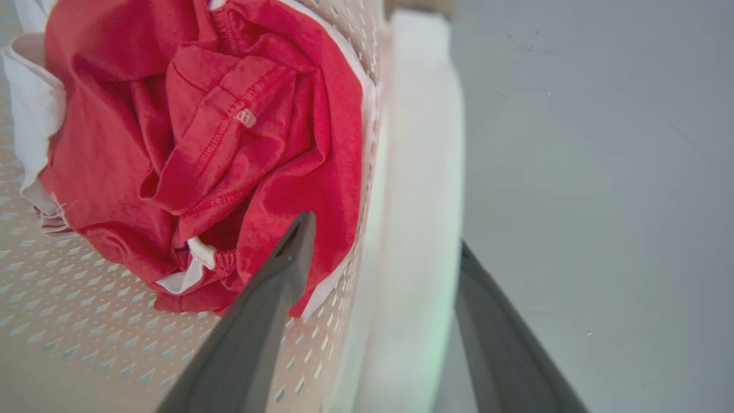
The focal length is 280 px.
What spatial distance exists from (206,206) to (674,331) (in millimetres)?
371

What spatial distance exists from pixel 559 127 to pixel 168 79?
0.811 ft

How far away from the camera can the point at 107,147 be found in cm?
16.9

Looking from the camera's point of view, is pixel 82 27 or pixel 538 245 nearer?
pixel 82 27

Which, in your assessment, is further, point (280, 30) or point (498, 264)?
point (498, 264)

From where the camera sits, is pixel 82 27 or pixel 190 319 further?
pixel 190 319

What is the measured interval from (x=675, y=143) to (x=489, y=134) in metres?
0.13

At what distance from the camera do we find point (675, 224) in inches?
7.83

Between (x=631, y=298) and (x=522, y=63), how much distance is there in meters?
0.20

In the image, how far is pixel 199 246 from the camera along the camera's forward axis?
0.593 feet

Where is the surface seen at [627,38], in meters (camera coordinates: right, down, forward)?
(0.168, -0.106, 0.171)

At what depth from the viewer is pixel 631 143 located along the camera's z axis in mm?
188

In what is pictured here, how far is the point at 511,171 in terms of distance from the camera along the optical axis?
204 millimetres

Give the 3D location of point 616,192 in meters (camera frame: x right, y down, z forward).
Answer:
(0.181, -0.009, 0.199)

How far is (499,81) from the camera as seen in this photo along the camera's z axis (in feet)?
0.62

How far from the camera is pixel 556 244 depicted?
8.41 inches

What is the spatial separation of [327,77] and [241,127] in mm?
57

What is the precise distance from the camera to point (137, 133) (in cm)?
16.7

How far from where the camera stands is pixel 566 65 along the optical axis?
0.18m

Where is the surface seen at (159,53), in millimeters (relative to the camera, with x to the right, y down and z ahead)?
(-121, -90, 165)

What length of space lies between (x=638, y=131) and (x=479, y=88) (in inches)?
4.43
